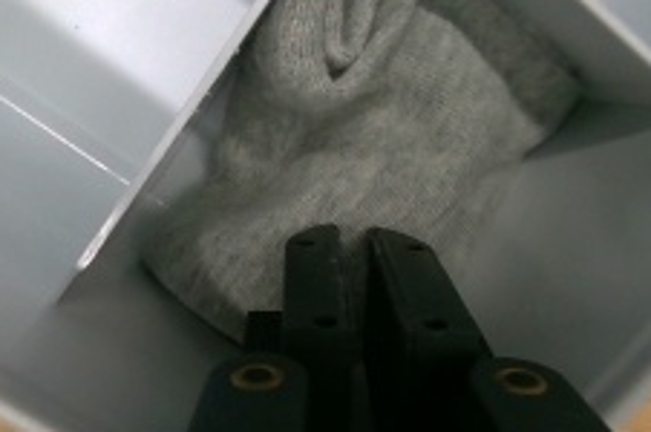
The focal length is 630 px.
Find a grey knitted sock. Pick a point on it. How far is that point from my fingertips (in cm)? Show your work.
Where the fingertips would meet: at (350, 307), depth: about 11.2 cm
Grey knitted sock: at (401, 90), depth: about 12.2 cm
Ahead = object depth - fingertip depth = 12.2 - 11.2 = 1.0 cm
Right of the fingertips: about 1.1 cm
Down from the fingertips: about -4.2 cm
Total distance = sqrt(ahead^2 + right^2 + down^2) = sqrt(1.0^2 + 1.1^2 + (-4.2)^2) = 4.5 cm
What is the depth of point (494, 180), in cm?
11.7
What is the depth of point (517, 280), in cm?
9.6
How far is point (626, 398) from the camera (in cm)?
7.2
